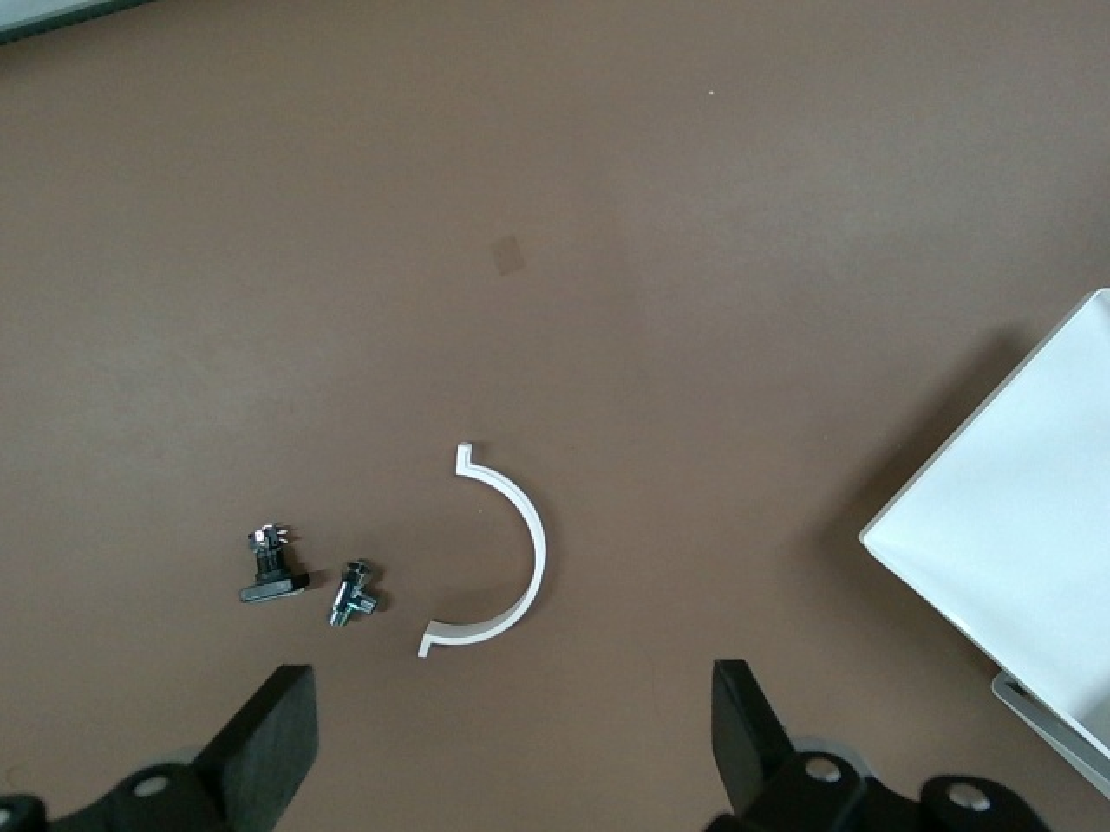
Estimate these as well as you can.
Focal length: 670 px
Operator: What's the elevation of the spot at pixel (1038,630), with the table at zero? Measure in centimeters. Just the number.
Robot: 8.3
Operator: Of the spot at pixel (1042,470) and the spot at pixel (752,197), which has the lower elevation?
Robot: spot at pixel (752,197)
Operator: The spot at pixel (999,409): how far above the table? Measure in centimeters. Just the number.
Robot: 8.0
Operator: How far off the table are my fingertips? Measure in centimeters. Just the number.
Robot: 42.7
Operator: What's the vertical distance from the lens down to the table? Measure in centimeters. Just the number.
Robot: 58.4
